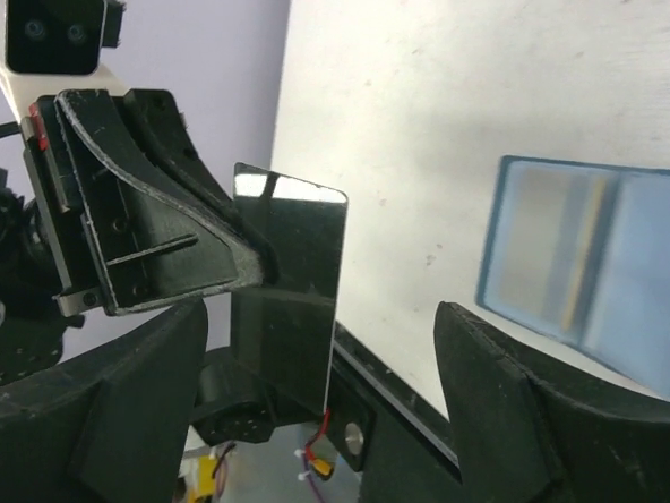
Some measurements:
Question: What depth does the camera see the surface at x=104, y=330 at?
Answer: Roughly 69.6 cm.

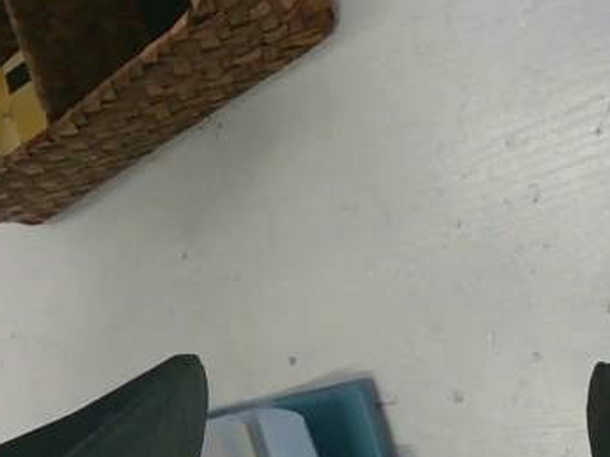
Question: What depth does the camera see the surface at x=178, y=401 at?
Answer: Roughly 13.3 cm.

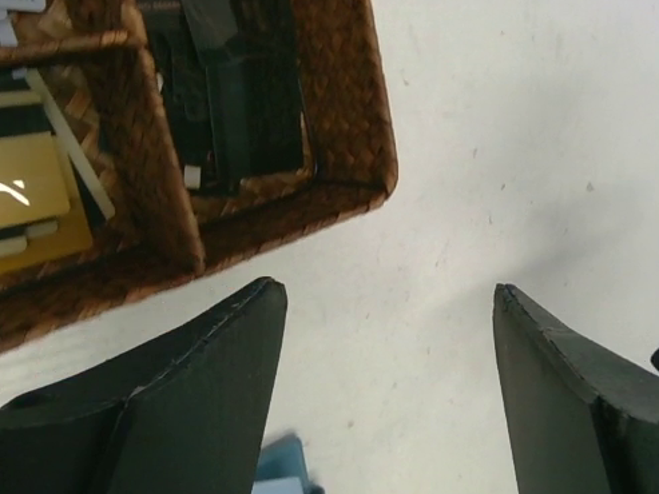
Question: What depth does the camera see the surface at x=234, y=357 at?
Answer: Roughly 11.3 cm.

